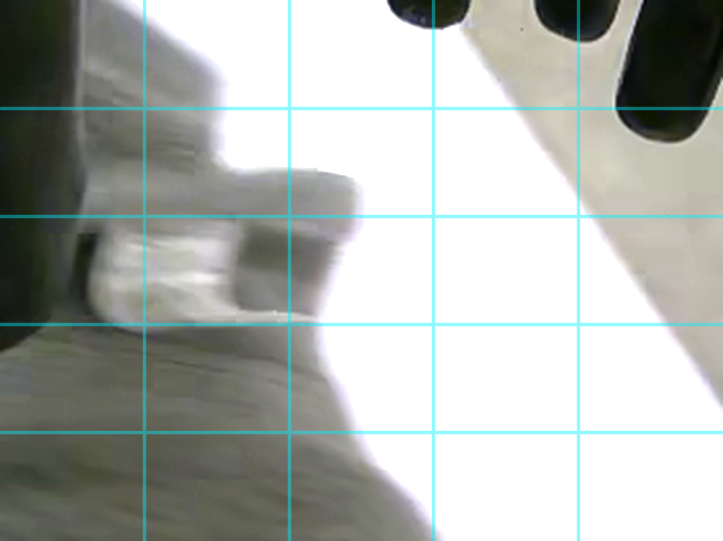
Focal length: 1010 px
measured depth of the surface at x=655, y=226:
61.7 cm
